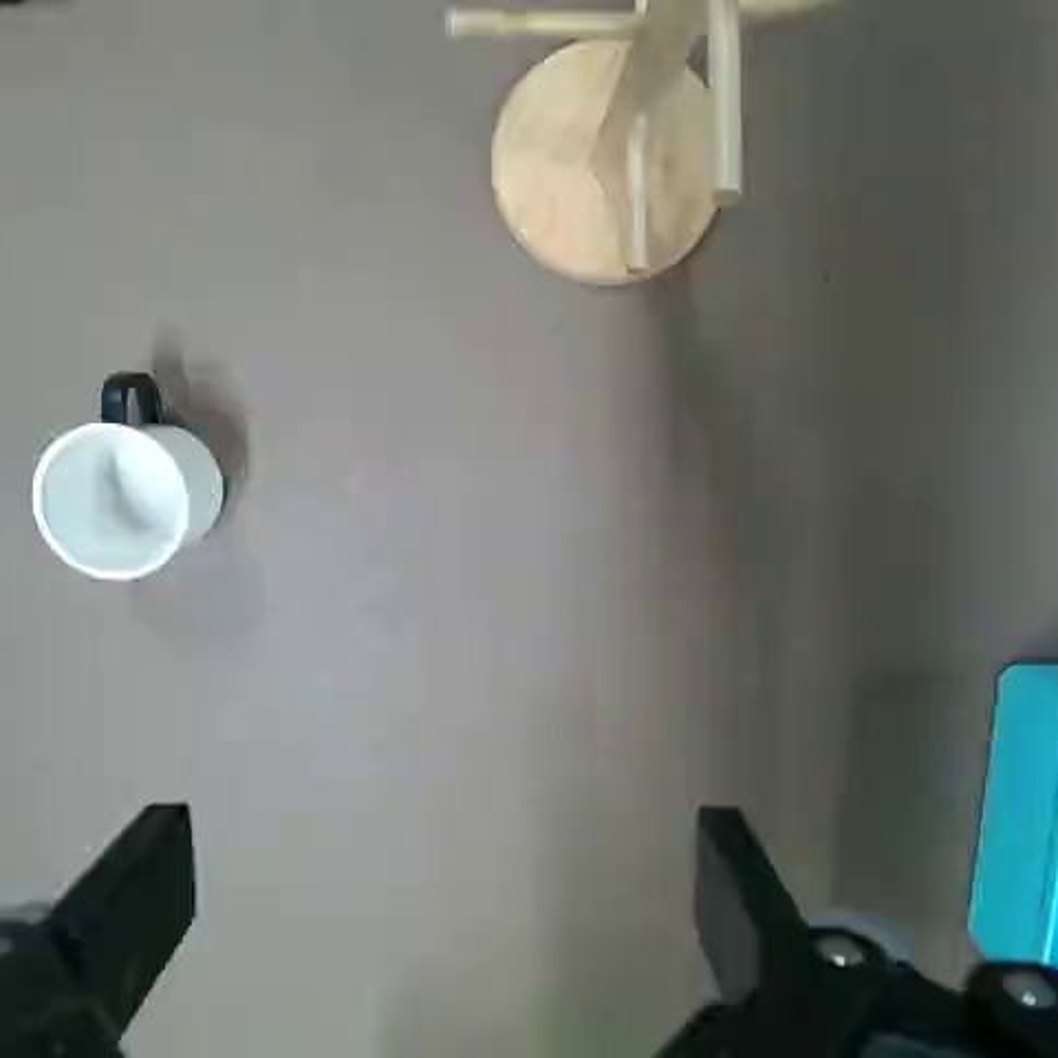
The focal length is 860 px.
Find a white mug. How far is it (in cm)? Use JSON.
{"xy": [126, 490], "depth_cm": 60.3}
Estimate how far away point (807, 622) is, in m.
0.614
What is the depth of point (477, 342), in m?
0.580
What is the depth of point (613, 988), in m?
0.670
